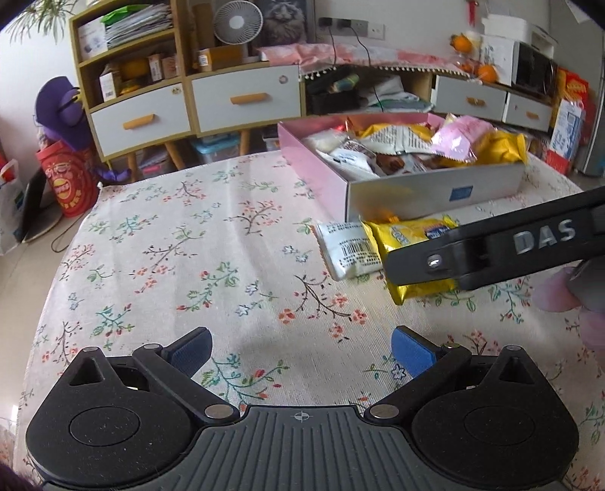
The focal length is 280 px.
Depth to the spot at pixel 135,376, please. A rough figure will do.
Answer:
approx. 8cm
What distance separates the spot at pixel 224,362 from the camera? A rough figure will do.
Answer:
approx. 15cm
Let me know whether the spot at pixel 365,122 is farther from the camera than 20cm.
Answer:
yes
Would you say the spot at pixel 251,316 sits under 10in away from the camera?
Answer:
yes
